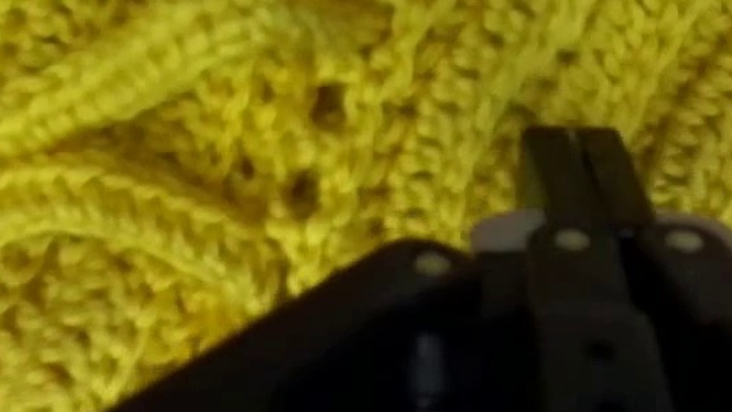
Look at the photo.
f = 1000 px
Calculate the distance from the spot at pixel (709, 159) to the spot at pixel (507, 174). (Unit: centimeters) Roughly 3.6 centimeters
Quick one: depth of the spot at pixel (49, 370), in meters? Roughly 0.179 meters
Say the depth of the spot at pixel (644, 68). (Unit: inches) Roughly 6.9 inches
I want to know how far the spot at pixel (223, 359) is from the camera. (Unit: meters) Roughly 0.105 meters
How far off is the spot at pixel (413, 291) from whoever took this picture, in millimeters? Roughly 116 millimeters
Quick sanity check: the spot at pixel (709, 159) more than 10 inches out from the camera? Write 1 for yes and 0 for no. 0
